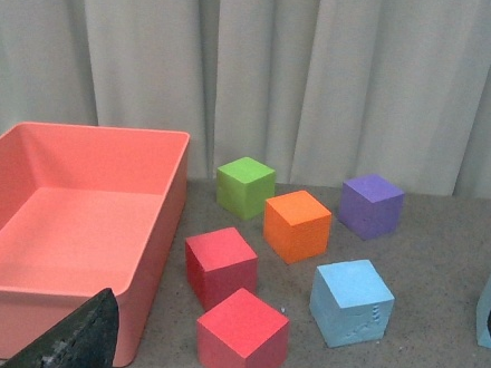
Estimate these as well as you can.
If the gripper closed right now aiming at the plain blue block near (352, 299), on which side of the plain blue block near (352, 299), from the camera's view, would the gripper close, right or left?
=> left
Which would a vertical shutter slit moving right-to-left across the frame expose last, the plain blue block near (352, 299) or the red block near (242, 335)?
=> the red block
